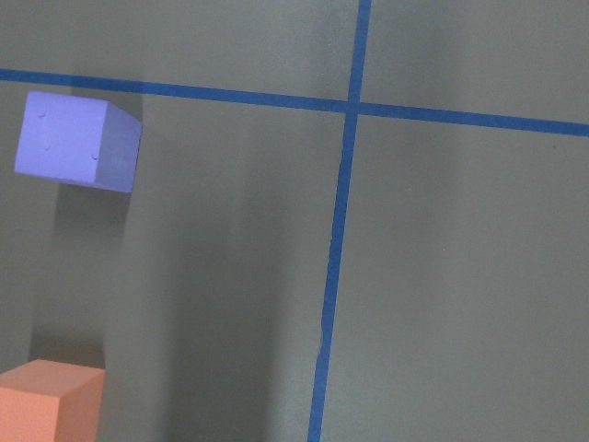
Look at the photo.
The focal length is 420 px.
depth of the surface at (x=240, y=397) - 34.5 centimeters
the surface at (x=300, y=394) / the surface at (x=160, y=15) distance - 34.0 centimeters
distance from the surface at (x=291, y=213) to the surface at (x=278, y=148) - 5.5 centimeters
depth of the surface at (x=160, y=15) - 36.5 centimeters
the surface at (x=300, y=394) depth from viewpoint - 34.3 centimeters
